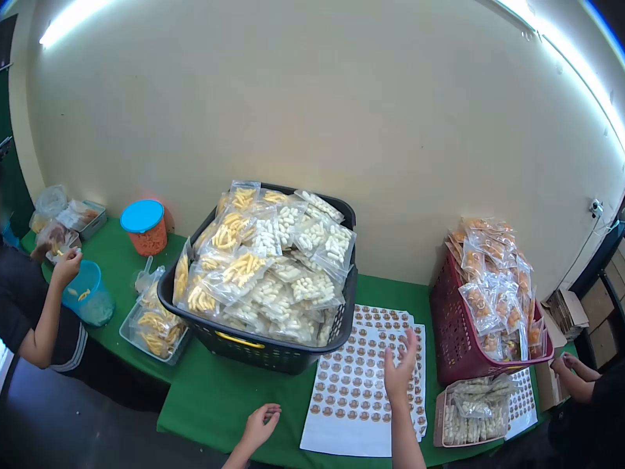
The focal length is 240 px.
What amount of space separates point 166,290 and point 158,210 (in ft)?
1.885

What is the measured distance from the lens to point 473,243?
0.715m

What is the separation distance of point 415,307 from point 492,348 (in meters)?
0.429

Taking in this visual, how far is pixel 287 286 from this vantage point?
589 millimetres

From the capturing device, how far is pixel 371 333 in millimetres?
814

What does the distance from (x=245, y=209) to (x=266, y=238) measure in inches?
5.01

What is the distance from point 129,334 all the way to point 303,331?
1.938 ft

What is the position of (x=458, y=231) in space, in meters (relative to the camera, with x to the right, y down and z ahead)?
(0.576, -0.014, 0.819)

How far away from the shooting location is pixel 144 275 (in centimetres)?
78.9

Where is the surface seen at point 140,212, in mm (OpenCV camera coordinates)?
(-726, -96, 822)

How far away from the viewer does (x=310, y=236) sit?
2.102 feet

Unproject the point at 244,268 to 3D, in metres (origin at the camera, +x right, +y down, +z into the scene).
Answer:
(-0.152, 0.077, 0.519)

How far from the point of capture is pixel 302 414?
55.3 centimetres

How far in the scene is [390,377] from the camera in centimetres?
38.4

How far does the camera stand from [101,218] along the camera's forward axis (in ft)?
3.146

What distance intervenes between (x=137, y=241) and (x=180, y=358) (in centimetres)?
54.7

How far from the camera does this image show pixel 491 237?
2.359 ft
